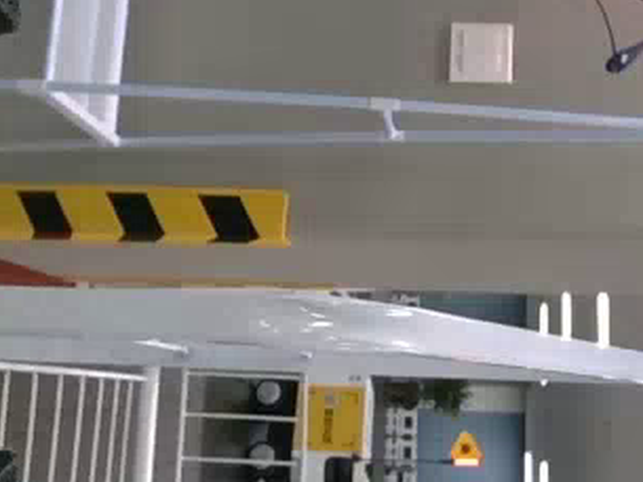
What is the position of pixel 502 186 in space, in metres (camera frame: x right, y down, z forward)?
(0.338, -0.102, 1.536)

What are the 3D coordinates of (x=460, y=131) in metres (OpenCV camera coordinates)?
(0.240, -0.189, 1.423)

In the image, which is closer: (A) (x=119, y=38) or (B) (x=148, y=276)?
(A) (x=119, y=38)

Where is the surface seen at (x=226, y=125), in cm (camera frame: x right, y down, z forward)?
(-18.6, -22.9, 164.4)

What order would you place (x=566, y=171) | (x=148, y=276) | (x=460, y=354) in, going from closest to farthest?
(x=460, y=354) < (x=566, y=171) < (x=148, y=276)

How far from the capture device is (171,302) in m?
0.255

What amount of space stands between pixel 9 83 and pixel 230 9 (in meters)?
0.540

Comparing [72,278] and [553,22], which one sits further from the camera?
[72,278]

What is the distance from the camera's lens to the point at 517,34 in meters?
1.594

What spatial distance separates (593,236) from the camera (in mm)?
1526

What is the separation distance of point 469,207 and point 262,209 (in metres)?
0.392

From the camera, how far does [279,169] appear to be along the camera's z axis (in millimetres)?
1610

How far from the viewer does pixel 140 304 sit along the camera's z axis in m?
0.256

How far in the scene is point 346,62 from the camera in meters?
1.637

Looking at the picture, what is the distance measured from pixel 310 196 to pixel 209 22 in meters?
0.434

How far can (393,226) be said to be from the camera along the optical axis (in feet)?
5.100

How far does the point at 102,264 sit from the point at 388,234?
2.554 feet

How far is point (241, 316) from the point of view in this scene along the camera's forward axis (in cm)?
25.1

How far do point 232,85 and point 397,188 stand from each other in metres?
0.396

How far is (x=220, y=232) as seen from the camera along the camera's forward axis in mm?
1607

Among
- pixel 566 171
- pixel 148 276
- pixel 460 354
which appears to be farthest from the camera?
pixel 148 276

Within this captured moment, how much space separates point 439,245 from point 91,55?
75.0 centimetres

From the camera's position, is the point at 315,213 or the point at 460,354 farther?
the point at 315,213
